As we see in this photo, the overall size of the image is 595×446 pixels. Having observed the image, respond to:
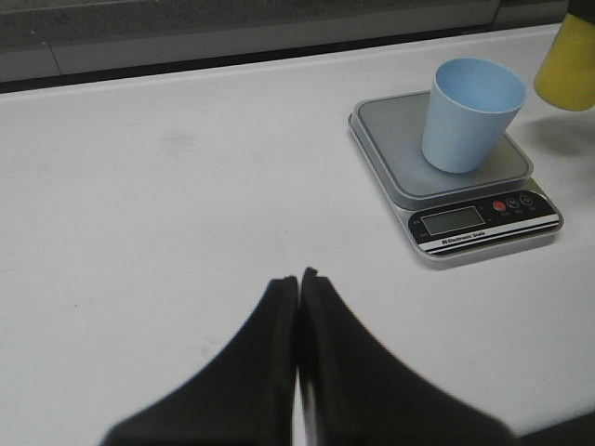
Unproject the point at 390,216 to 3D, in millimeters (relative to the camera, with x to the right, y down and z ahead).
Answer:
(89, 13, 442)

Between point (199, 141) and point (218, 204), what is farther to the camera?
point (199, 141)

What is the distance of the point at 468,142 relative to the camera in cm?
39.1

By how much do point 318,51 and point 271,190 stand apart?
0.267m

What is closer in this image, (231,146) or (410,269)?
(410,269)

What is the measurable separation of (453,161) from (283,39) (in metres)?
0.300

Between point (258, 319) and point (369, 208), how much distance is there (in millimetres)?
358

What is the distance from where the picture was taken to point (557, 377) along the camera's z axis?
0.346m

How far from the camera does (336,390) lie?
0.069 meters

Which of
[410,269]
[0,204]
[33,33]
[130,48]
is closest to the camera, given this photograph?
[410,269]

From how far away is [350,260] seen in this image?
1.338 feet

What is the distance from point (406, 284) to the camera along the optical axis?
39.3cm

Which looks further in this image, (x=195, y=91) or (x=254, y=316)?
(x=195, y=91)

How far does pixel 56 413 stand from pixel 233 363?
1.017ft

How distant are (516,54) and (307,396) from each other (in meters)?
0.666

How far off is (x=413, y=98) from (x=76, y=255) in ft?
1.222

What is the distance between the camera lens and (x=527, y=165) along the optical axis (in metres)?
0.442

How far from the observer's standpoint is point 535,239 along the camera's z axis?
427 mm

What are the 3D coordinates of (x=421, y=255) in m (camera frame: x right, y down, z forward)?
(0.106, 0.046, 0.394)

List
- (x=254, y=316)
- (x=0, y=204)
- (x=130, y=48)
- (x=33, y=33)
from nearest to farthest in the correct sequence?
(x=254, y=316) → (x=0, y=204) → (x=33, y=33) → (x=130, y=48)

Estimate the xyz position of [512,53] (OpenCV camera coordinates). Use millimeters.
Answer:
(298, -207, 639)

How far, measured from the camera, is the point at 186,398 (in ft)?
0.220

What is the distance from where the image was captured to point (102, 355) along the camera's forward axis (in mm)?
346
